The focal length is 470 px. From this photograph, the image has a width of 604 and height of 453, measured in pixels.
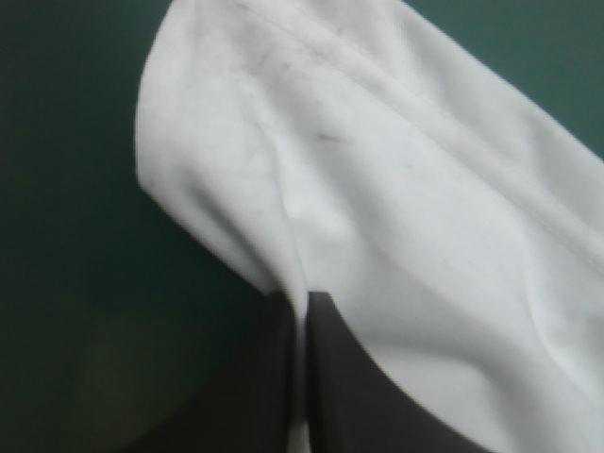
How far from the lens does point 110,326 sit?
0.127 m

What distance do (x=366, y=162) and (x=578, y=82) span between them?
59 mm

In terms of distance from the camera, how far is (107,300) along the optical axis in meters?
0.127

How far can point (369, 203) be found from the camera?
12.1cm

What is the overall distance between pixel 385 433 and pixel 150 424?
0.300ft

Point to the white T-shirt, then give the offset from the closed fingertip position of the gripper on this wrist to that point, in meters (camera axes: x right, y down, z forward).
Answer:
[396, 207], offset (0.024, -0.031, 0.000)

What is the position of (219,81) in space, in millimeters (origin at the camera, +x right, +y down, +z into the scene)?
(-20, -31, 118)

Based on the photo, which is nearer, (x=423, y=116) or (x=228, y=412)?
(x=228, y=412)

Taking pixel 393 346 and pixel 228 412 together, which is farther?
pixel 393 346

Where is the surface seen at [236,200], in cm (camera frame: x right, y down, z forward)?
(-1.5, -0.1, 11.5)

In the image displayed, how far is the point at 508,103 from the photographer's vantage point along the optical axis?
12.1cm

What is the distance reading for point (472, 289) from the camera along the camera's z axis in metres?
0.121

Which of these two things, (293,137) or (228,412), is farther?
(293,137)

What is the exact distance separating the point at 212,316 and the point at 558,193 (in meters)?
0.098

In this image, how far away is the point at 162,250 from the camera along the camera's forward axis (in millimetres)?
125

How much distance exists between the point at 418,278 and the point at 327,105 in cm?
5.0

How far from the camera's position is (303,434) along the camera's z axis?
0.383 ft

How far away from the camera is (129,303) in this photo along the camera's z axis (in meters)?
0.127
